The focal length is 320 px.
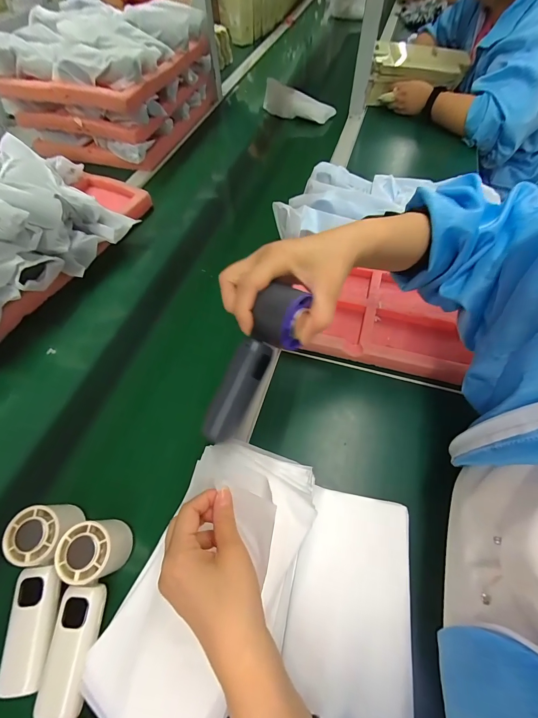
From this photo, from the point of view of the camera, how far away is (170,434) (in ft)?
1.815

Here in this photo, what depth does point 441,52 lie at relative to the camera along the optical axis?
3.013 ft

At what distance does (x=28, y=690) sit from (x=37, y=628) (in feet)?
0.146

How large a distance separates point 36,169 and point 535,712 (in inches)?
33.14

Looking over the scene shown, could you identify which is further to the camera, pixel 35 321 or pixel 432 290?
pixel 35 321

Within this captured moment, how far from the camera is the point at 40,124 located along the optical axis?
2.551 feet

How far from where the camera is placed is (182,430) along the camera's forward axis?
0.557 m

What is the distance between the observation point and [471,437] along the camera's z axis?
0.938ft

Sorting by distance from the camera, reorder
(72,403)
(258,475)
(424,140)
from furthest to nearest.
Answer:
(424,140)
(72,403)
(258,475)

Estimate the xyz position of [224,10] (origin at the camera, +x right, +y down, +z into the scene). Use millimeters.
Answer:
(-174, -1363, 1258)

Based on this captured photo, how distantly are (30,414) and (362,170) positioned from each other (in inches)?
39.53

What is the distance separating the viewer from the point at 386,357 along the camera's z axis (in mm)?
449

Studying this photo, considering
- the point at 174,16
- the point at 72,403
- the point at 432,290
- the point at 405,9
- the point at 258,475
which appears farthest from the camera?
the point at 405,9

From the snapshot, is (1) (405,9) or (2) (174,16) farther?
(1) (405,9)

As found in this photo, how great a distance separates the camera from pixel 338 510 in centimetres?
37.0

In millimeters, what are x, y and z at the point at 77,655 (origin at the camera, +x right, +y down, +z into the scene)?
(-177, 274, 298)

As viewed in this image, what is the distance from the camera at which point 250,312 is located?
0.894 feet

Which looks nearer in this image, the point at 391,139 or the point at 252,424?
the point at 252,424

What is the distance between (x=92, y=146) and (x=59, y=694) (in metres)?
0.992

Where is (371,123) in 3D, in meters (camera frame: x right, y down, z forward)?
(0.294, -0.673, 0.920)

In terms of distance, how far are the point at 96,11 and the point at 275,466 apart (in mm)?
1123

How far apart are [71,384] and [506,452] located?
0.715 metres

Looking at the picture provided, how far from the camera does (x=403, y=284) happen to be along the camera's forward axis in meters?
0.391
